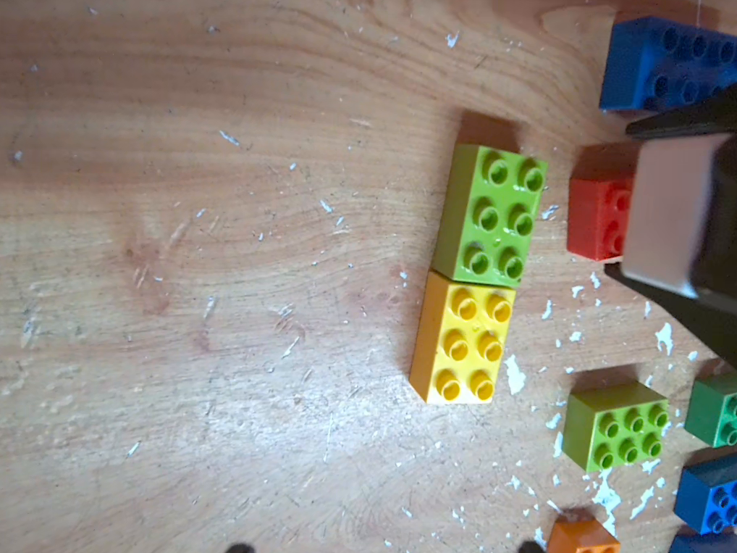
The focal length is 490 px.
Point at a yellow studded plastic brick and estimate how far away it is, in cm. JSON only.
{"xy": [465, 314], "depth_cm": 19.4}
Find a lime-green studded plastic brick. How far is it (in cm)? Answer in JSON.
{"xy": [494, 181], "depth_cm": 18.3}
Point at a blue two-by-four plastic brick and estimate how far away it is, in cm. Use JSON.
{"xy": [726, 492], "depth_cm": 29.2}
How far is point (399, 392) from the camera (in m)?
0.217
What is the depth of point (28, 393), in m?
0.164
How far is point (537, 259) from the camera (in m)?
0.225
